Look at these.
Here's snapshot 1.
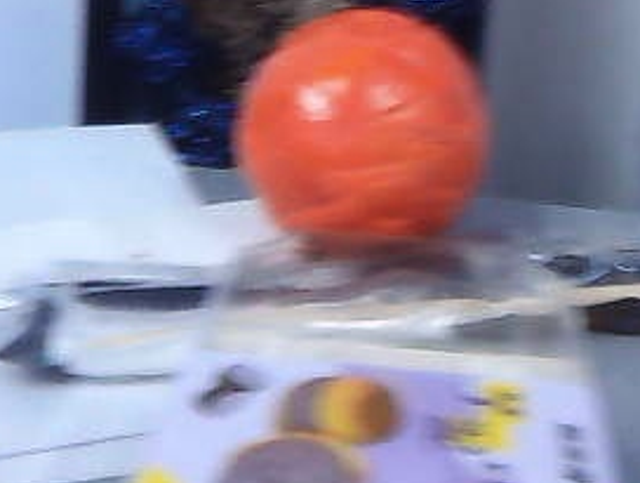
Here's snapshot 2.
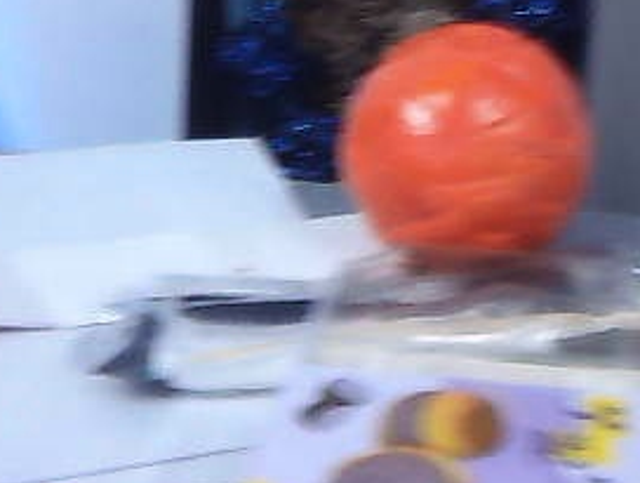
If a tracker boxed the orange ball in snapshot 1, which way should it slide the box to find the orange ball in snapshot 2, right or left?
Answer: Right
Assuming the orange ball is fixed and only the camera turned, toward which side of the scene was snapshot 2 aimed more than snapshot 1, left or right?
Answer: Left
